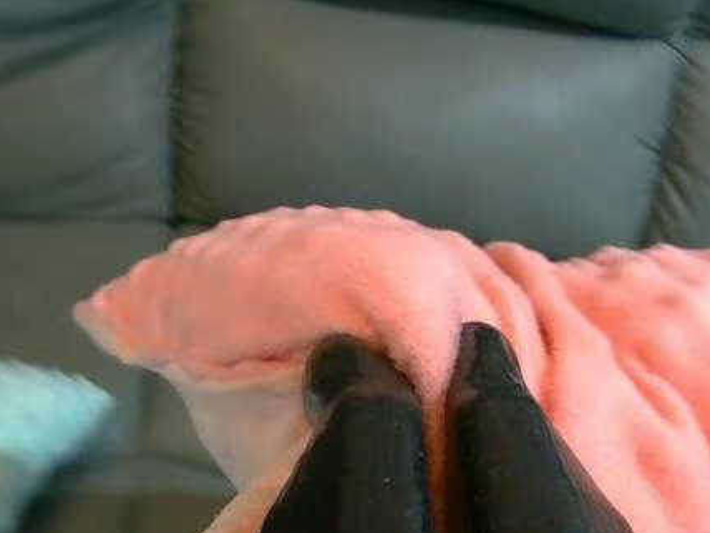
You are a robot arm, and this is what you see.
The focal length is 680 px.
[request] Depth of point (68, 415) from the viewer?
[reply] approximately 16.8 inches
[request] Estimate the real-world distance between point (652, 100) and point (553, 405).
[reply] approximately 30.1 inches
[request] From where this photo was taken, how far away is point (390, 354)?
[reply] approximately 3.6 inches
